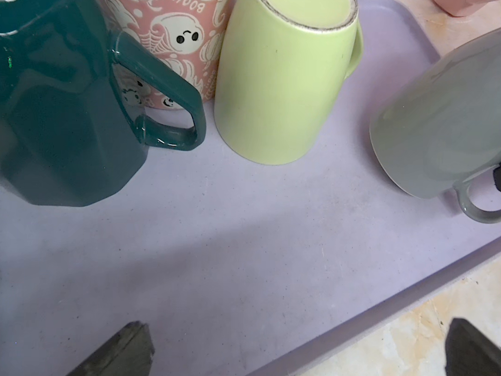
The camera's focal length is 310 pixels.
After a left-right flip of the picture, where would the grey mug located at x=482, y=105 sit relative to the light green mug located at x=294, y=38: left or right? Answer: left
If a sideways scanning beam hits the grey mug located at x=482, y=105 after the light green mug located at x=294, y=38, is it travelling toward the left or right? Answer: right
